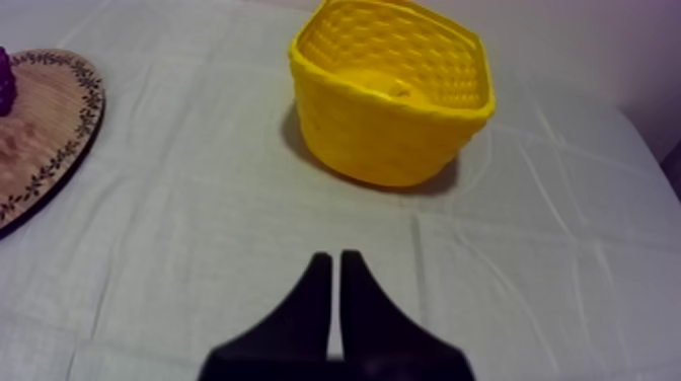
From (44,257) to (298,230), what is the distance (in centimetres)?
21.1

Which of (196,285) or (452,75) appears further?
(452,75)

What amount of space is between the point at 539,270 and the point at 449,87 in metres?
0.228

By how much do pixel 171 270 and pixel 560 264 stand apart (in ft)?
1.163

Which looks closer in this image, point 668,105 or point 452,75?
point 452,75

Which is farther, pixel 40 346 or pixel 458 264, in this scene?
pixel 458 264

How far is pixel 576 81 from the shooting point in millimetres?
662

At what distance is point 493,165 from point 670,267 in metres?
0.302

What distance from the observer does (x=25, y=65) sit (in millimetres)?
351

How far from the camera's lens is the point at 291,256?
0.967 ft

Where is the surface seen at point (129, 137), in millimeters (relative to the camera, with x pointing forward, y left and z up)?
(331, 213, 52)

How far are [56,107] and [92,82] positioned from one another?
5.0 centimetres

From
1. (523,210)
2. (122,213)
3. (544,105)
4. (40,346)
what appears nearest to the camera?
(40,346)

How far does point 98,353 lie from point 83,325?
0.078ft

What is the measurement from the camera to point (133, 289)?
0.795 feet

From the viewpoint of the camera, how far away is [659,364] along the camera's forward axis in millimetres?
294

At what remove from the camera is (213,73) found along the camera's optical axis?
0.421 metres

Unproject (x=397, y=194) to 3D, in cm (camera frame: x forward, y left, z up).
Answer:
(36.4, -4.2, -0.2)

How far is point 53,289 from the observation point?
0.221m

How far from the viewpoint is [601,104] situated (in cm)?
65.8

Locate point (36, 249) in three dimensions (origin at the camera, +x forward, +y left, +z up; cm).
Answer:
(23.5, 24.8, -4.6)

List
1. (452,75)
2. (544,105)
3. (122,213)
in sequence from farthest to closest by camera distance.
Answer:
(544,105) → (452,75) → (122,213)

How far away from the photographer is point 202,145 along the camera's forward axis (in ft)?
1.138
